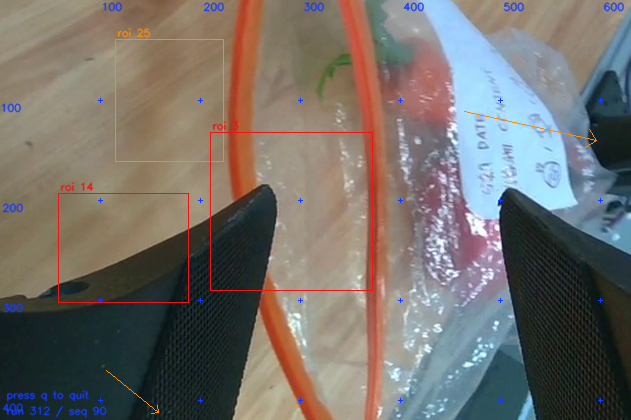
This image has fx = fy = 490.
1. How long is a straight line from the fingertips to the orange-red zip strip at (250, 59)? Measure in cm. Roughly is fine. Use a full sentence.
The separation between the fingertips and the orange-red zip strip at (250, 59) measures 12cm.
